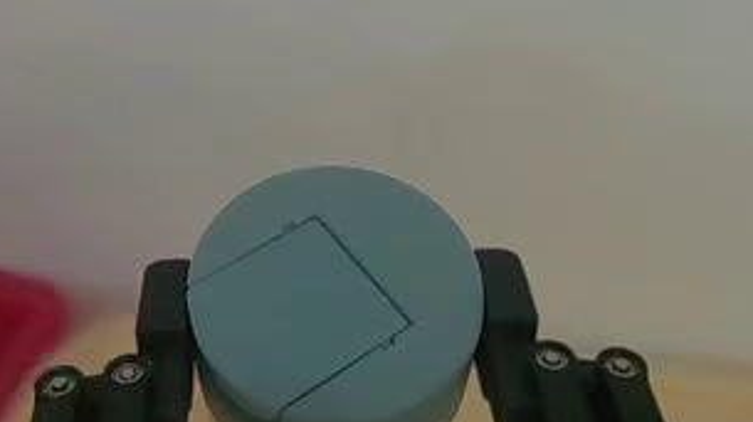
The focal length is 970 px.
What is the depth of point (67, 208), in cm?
36.0
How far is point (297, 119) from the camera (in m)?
0.321
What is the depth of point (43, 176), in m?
0.355
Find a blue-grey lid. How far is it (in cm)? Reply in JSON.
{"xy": [332, 314], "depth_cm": 15.6}
